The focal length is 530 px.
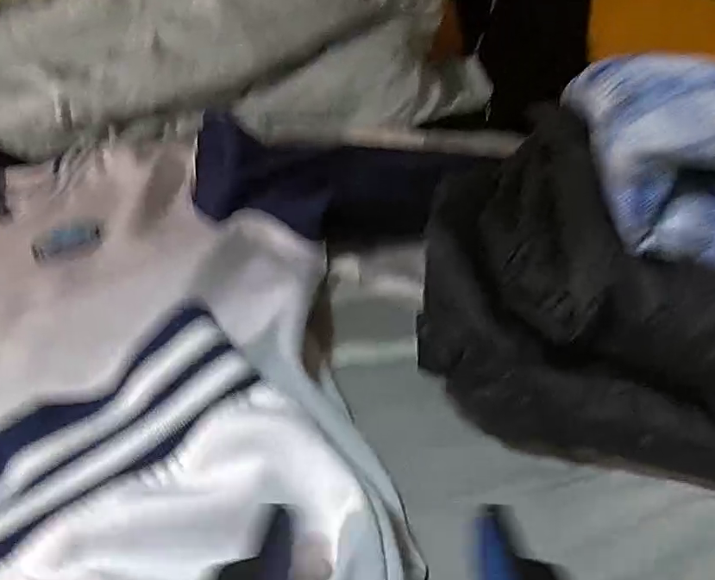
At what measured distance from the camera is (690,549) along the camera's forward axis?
5.19 inches

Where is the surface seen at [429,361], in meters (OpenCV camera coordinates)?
(0.028, 0.028, 0.203)

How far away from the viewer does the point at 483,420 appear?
0.179m

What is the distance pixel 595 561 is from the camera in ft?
0.445

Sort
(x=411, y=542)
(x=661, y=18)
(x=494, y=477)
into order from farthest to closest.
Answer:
(x=661, y=18)
(x=494, y=477)
(x=411, y=542)

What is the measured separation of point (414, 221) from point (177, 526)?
0.235m

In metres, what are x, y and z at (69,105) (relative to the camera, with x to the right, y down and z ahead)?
(-0.329, -0.226, 0.521)

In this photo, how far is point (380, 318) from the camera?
25.8cm

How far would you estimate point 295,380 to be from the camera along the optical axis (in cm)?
19.8

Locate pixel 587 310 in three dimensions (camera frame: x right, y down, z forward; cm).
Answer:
(6.9, 0.5, 14.9)

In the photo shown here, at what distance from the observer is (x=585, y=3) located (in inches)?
25.61

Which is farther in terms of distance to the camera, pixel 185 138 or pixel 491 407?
pixel 185 138

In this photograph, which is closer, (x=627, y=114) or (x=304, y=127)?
(x=627, y=114)

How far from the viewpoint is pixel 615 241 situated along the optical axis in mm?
153

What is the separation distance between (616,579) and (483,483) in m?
0.058

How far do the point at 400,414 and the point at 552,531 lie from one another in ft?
0.249

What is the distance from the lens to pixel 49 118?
523 millimetres

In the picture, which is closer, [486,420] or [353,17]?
[486,420]

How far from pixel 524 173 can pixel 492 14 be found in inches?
26.38

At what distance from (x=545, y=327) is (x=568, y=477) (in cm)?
5.6

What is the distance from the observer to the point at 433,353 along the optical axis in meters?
0.195

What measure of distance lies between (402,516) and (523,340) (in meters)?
0.070

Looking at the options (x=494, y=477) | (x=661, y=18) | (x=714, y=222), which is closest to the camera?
(x=714, y=222)
